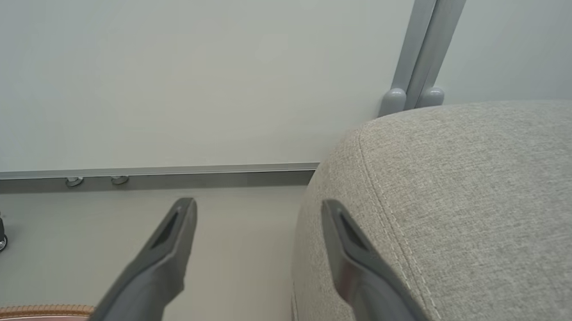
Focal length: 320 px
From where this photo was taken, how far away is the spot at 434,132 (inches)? Close to 10.5 in.
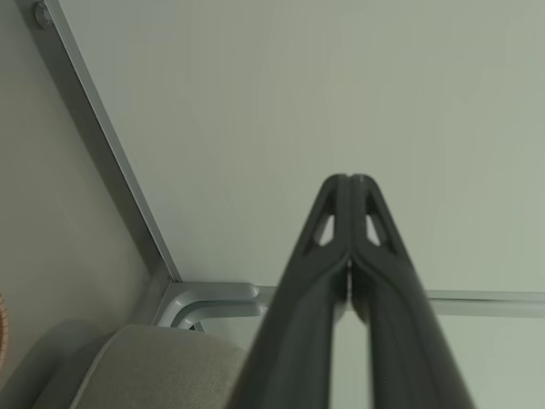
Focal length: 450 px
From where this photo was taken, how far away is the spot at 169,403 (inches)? Close to 23.4 in.
